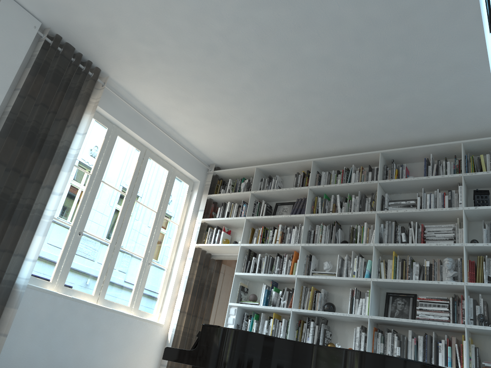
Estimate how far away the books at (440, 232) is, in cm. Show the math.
Endpoints: (424, 231), (455, 232)
Real span ≈ 31.4 cm
Span in the image = sqrt((455 - 424)^2 + (232 - 231)^2) = 31 px
Focal length ≈ 430 px
Distance from the camera = focal length * real span / span in the image = 430 * 31.4 / 31 = 435.5 cm
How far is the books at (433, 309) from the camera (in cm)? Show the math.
Endpoints: (416, 309), (449, 309)
Real span ≈ 31.2 cm
Span in the image = 449 - 416 = 33 px
Distance from the camera = focal length * real span / span in the image = 430 * 31.2 / 33 = 406.5 cm
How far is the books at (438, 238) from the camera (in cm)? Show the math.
Endpoints: (424, 239), (455, 238)
Real span ≈ 31.0 cm
Span in the image = sqrt((455 - 424)^2 + (239 - 238)^2) = 31 px
Distance from the camera = focal length * real span / span in the image = 430 * 31.0 / 31 = 430.0 cm
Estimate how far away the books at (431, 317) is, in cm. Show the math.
Endpoints: (416, 316), (450, 319)
Real span ≈ 32.2 cm
Span in the image = sqrt((450 - 416)^2 + (319 - 316)^2) = 34 px
Distance from the camera = focal length * real span / span in the image = 430 * 32.2 / 34 = 407.2 cm
